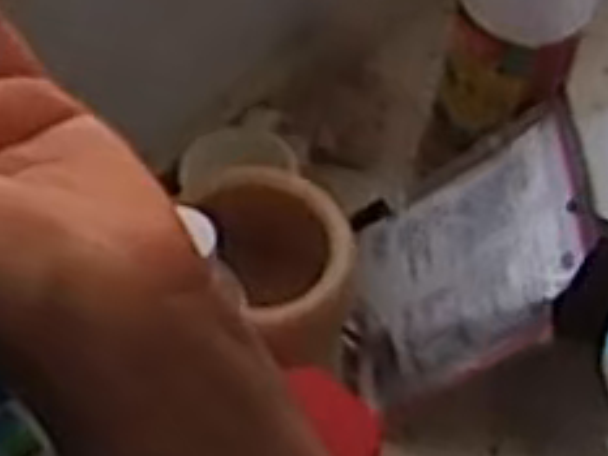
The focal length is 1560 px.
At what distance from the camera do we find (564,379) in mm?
826

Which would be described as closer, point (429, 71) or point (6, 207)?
point (6, 207)

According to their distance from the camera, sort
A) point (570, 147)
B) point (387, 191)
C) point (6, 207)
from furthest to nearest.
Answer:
point (387, 191) > point (570, 147) > point (6, 207)

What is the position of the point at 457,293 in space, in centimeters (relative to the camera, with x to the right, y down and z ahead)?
(7.8, 3.3, 80.3)

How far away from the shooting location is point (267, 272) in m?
0.824

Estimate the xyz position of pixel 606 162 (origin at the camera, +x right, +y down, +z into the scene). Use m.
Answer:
(0.153, -0.033, 0.797)

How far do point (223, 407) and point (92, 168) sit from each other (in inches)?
2.84

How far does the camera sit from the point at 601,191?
2.583 ft

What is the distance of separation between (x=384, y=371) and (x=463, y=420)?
47mm

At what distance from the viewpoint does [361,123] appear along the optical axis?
941mm

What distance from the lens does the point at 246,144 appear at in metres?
0.853

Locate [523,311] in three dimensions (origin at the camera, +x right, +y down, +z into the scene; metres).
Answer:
(0.106, 0.040, 0.767)

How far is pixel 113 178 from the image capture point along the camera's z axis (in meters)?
0.396

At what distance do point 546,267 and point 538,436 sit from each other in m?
0.099

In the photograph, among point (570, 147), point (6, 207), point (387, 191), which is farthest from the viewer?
point (387, 191)

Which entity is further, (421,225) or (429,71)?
(429,71)

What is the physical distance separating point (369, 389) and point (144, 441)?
47.1 centimetres

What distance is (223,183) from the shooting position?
77.2cm

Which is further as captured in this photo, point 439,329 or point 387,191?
point 387,191

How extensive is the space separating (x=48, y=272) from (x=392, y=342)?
477 mm

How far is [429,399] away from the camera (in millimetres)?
819

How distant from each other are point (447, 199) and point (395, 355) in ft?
0.297

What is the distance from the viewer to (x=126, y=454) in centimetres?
36.1
